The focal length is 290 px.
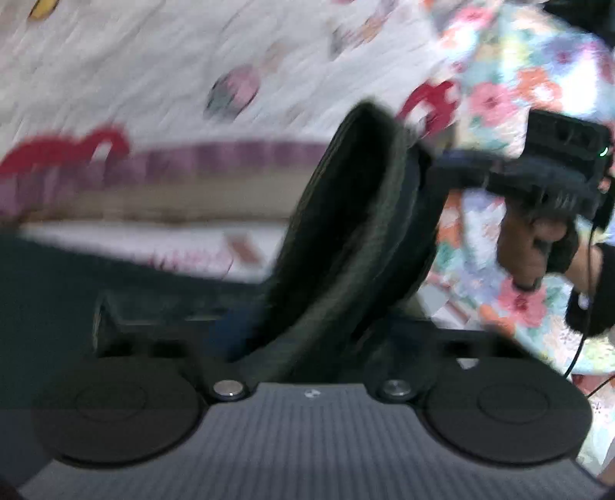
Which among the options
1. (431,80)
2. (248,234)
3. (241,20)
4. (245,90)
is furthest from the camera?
(431,80)

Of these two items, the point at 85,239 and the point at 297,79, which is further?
the point at 297,79

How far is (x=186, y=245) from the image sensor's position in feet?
1.096

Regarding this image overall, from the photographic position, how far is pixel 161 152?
1.034 ft

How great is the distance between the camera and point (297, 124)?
0.419 m

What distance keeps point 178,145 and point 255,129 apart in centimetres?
11.1

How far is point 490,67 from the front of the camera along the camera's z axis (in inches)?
22.24

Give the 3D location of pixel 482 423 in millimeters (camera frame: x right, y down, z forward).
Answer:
(38, 40, 48)

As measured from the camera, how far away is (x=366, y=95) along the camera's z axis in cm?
47.0

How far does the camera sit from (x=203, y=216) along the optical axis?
0.410 meters

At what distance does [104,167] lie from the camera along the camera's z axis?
0.900 feet

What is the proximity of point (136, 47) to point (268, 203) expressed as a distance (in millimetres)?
333

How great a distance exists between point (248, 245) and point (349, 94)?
0.299 m

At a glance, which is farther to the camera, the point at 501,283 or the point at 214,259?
the point at 501,283

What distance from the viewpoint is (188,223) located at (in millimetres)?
376

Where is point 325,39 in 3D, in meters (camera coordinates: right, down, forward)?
(0.024, -0.308, 0.364)

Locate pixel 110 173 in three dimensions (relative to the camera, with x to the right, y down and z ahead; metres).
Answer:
(-0.240, -0.083, 0.284)

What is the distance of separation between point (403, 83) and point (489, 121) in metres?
0.307

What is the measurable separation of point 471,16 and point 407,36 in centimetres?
32.0

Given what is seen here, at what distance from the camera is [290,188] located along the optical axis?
50.6cm

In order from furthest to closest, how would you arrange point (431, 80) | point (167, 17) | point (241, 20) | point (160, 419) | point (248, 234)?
point (431, 80) > point (248, 234) > point (241, 20) > point (167, 17) > point (160, 419)

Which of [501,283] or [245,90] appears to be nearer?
[245,90]

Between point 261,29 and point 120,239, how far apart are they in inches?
12.30
